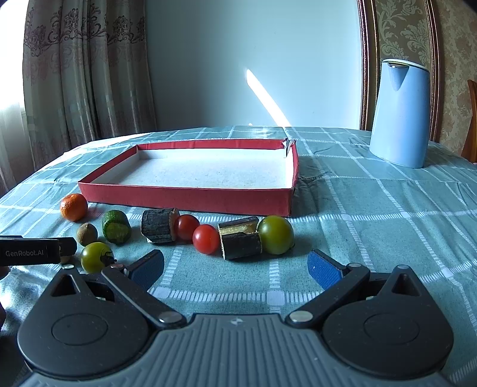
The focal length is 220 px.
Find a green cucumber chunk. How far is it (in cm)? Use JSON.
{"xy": [116, 226], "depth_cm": 21.1}
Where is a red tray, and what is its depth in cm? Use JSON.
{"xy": [191, 198], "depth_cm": 25.0}
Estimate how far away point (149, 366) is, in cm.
3.6
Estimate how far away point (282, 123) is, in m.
1.10
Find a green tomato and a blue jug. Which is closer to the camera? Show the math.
Green tomato: at (276, 234), depth ≈ 18.3 cm
Blue jug: at (399, 112), depth ≈ 34.1 cm
Compare the depths: 18.3 < 34.1
Closer: green tomato
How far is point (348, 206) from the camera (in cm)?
25.5
